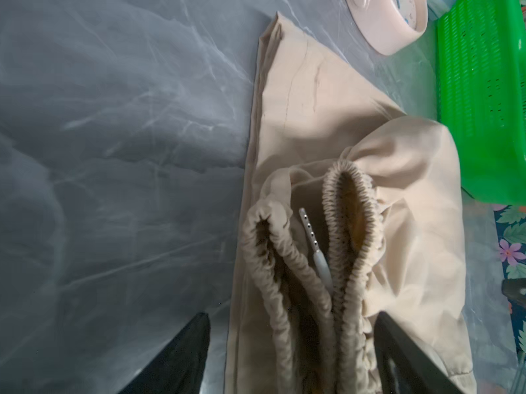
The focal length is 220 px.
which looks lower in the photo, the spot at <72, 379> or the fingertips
The spot at <72, 379>.
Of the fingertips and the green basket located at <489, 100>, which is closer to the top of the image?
The green basket located at <489, 100>.
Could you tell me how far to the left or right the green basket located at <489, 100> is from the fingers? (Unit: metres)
0.264 metres right.
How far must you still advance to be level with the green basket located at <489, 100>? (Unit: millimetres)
252 millimetres.
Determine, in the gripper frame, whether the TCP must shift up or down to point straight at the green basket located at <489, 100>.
Up.
